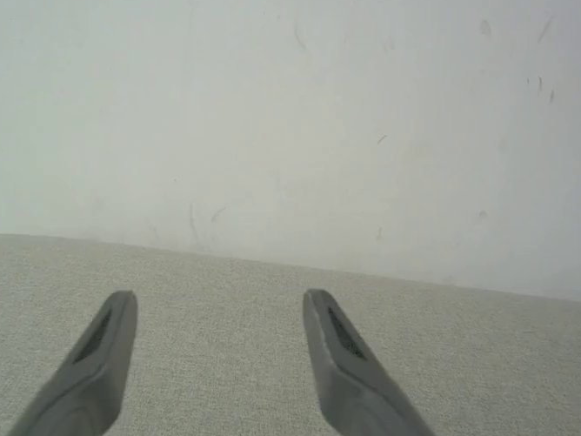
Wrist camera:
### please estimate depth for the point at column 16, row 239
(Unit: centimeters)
It's roughly 46.1 cm from the lens.

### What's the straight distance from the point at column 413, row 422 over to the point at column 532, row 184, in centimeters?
Estimated: 60.0 cm.

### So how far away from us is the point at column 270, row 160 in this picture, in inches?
Estimated at 22.5 in.

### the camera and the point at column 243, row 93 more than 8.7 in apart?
Yes

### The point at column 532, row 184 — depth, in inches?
That's 23.1 in.

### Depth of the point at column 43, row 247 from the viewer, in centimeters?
44.6 cm.

